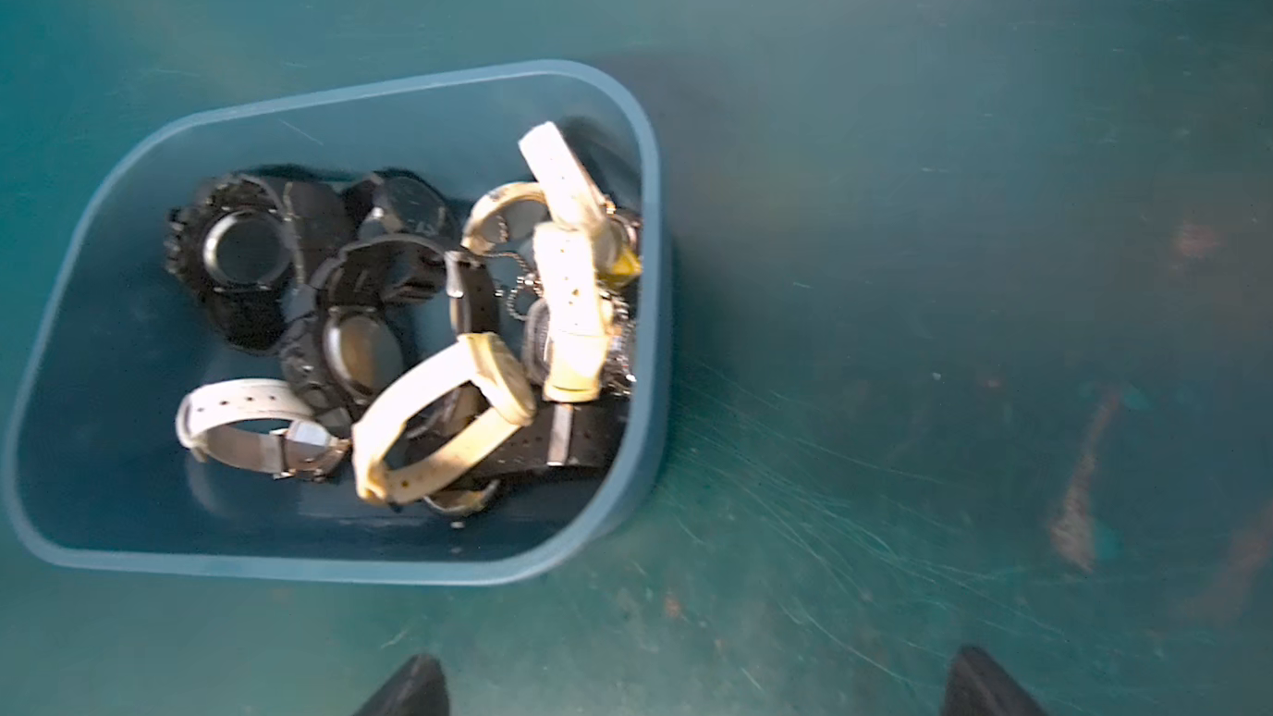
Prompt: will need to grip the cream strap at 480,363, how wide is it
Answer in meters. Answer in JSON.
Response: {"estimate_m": 0.039}

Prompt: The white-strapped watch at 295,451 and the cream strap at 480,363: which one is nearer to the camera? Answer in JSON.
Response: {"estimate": "cream strap"}

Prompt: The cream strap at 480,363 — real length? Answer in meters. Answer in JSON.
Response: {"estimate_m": 0.067}

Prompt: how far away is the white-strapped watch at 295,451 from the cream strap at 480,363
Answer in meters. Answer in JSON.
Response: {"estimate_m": 0.102}

